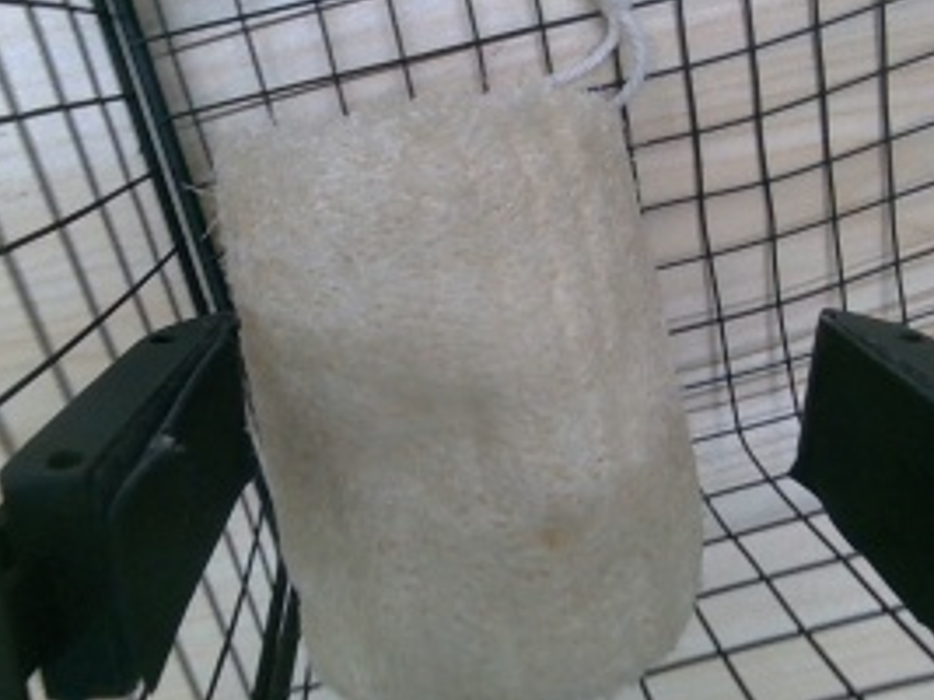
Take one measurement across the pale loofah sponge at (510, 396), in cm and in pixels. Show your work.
Real size ≈ 5.3 cm
Edge pixels: (264, 450), (668, 363)
Apparent size = √((668 - 264)² + (450 - 363)²) = 413 px
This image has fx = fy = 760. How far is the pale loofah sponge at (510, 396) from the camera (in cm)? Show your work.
Depth = focal length × real size / apparent size = 760 × 5.3 / 413 = 9.8 cm
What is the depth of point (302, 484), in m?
0.094
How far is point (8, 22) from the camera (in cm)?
13.1
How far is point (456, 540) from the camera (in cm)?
9.1
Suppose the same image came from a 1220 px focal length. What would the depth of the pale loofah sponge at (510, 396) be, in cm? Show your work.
Depth = focal length × real size / apparent size = 1220 × 5.3 / 413 = 15.7 cm
